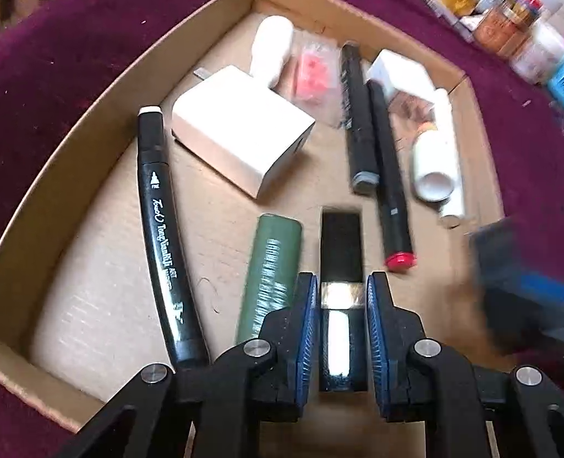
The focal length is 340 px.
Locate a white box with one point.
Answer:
(242, 128)

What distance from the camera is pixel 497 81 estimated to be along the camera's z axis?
372 millimetres

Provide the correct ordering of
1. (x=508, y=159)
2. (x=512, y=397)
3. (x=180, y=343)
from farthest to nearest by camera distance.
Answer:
(x=508, y=159) → (x=180, y=343) → (x=512, y=397)

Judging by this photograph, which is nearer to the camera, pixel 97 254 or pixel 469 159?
pixel 97 254

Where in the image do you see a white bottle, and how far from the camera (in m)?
(431, 162), 0.181 m

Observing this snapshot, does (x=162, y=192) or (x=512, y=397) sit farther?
(x=162, y=192)

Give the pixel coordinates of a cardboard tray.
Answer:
(22, 375)

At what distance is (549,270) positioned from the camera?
0.221m

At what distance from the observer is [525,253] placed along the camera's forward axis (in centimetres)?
21.7

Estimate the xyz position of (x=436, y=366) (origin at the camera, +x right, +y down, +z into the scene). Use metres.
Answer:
(0.035, 0.034, 0.069)

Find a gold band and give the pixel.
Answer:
[343,296]

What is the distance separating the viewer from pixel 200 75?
7.45 inches

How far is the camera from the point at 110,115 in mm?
130

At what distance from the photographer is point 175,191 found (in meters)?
0.150

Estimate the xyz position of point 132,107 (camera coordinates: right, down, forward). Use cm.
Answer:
(-7.5, -5.6, 14.6)

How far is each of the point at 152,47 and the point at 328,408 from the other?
182mm

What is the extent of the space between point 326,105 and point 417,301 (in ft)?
0.432

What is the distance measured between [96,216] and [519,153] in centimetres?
38.4

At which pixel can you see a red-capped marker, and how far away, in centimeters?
(392,180), 18.0 centimeters

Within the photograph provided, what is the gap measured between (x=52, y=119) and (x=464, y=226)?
247mm

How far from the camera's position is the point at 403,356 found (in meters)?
0.078

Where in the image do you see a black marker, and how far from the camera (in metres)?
(166,238), 0.125 metres

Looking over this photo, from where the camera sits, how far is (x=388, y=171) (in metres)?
0.181
